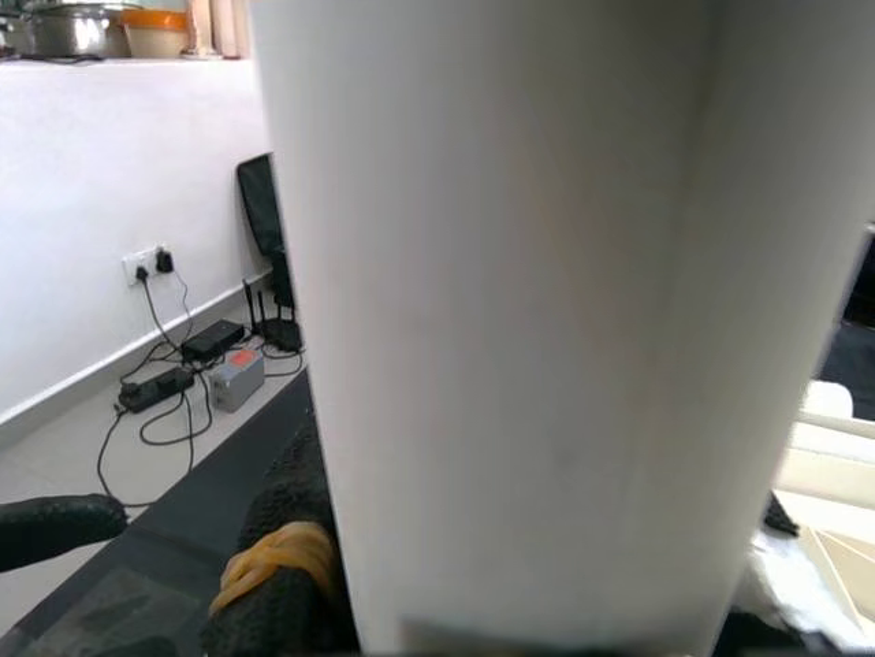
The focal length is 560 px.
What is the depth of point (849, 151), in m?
0.043
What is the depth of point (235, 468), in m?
0.401
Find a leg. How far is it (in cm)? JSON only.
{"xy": [520, 315], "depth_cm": 4.8}
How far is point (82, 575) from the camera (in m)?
0.318
